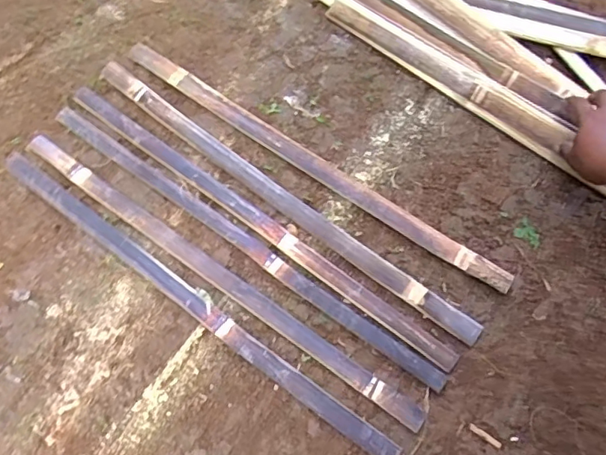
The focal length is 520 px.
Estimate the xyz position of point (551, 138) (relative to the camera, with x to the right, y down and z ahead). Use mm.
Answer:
(340, -122, 710)

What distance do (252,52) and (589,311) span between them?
0.604 meters

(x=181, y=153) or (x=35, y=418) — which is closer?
(x=35, y=418)

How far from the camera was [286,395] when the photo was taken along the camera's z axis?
2.111 ft

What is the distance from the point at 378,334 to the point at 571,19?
0.555 m

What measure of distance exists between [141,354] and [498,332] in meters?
0.457

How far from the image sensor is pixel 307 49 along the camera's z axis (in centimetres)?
80.8

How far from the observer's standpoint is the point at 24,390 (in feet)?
2.142

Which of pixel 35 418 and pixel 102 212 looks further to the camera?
pixel 102 212

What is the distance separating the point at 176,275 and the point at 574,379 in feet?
1.702

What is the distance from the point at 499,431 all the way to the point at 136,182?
571mm

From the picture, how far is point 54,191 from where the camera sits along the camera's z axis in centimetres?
73.1

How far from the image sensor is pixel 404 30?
0.778 m

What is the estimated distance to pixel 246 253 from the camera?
697 millimetres

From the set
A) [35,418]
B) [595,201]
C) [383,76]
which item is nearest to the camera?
[35,418]

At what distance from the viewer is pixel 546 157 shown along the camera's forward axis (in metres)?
0.732

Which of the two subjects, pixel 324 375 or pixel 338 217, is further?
pixel 338 217

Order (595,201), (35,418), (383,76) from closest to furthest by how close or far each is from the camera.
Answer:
(35,418), (595,201), (383,76)

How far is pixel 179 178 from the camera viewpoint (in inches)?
28.70

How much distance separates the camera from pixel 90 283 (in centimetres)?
69.5

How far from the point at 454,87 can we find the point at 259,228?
35.1cm

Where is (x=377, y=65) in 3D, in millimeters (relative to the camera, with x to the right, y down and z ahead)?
(115, -251, 798)

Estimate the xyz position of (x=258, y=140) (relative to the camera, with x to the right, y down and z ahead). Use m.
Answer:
(-0.064, -0.127, 0.753)
